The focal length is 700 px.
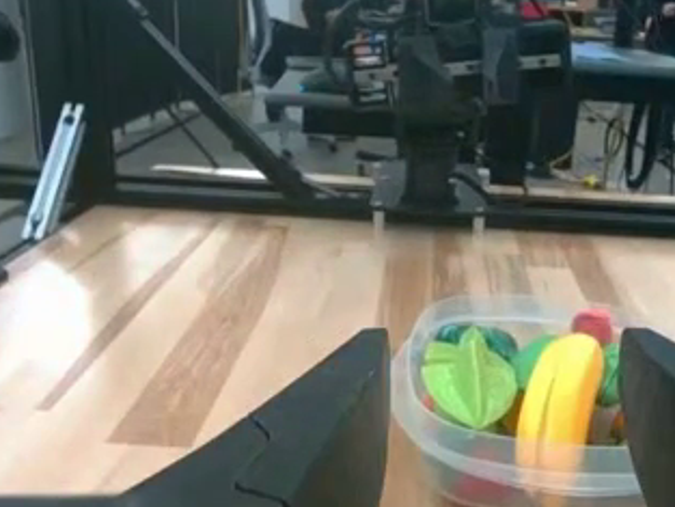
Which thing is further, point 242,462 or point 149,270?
point 149,270

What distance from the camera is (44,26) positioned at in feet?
2.41

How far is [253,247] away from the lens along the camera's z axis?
2.252 feet

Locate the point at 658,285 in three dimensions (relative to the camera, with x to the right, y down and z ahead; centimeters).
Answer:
(29.2, 3.0, 60.6)

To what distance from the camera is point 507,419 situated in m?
0.35

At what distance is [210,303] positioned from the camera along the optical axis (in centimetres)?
56.9

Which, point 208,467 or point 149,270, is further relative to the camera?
point 149,270

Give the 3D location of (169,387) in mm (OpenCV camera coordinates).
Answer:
(-102, 83, 458)

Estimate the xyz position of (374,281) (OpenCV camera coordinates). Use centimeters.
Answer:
(3.4, 2.4, 61.2)

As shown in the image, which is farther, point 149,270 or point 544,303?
point 149,270

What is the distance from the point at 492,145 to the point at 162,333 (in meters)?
0.71

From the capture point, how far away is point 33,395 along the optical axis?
450mm

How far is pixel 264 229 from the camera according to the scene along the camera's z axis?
733mm

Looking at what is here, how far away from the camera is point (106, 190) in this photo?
79.3cm

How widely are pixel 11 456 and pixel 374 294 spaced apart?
0.29 meters

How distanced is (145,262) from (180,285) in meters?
0.07

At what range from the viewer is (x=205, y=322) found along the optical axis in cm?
54.1

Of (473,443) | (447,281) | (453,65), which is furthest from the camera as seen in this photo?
(447,281)

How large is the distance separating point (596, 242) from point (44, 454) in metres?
0.54

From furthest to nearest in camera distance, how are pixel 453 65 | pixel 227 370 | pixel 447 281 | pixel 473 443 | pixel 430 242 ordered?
1. pixel 430 242
2. pixel 447 281
3. pixel 453 65
4. pixel 227 370
5. pixel 473 443

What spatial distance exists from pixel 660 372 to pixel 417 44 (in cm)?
50.7

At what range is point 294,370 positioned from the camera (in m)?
0.48

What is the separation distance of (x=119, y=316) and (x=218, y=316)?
71mm
